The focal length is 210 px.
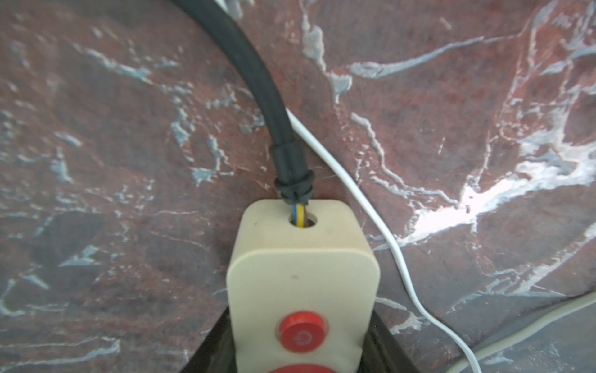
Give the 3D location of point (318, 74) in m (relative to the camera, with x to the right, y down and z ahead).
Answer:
(0.007, -0.034, 0.068)

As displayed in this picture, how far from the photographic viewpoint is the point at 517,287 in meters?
0.12

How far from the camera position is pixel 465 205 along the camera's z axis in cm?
9.5

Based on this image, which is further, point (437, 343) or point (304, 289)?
point (437, 343)

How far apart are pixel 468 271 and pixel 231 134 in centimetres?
13.5

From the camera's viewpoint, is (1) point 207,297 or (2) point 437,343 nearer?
(1) point 207,297

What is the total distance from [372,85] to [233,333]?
3.52 inches

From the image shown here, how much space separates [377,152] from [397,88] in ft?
0.07

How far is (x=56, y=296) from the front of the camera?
0.288 ft

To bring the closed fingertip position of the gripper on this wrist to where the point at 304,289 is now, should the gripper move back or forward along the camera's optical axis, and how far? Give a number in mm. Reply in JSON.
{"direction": "back", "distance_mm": 33}

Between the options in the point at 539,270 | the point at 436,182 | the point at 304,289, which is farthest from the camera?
the point at 539,270

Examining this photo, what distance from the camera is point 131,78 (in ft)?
0.20

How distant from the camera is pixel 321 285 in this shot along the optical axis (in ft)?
0.20

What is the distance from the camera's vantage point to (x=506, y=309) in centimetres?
12.8

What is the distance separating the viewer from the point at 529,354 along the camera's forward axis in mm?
152

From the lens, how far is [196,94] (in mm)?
66

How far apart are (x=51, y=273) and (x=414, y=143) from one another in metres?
0.15

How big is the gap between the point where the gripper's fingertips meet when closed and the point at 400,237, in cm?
5.6

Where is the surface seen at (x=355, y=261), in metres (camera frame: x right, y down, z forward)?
(0.017, 0.021, 0.061)

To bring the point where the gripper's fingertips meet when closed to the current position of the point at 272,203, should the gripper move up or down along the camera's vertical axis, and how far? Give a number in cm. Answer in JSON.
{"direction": "up", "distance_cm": 4.4}

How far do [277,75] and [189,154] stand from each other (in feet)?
0.13

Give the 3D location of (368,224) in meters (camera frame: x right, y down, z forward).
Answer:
(0.032, 0.016, 0.093)

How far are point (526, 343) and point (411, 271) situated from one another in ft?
0.41

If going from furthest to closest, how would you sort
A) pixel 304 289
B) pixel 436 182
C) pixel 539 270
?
pixel 539 270, pixel 436 182, pixel 304 289

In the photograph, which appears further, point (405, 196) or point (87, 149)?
point (405, 196)

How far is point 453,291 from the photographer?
116mm

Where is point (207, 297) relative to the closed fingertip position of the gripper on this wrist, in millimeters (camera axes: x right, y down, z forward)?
(-42, -1, 2)
